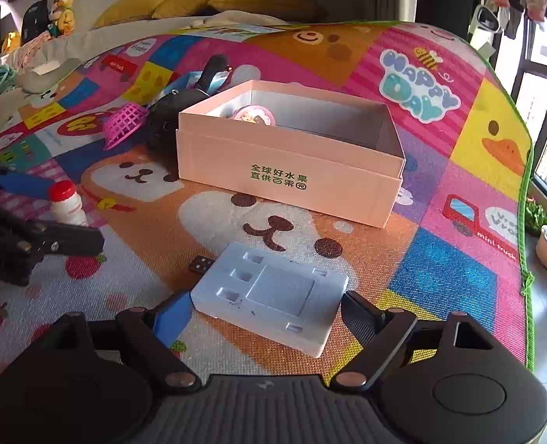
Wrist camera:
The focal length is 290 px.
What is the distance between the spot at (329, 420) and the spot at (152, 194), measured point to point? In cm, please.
about 24.1 cm
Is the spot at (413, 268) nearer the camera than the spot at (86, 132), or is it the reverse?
the spot at (413, 268)
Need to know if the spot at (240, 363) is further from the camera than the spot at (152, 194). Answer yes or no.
no
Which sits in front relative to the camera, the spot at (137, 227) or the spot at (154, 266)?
the spot at (154, 266)
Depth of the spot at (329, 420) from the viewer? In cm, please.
about 4.4 cm
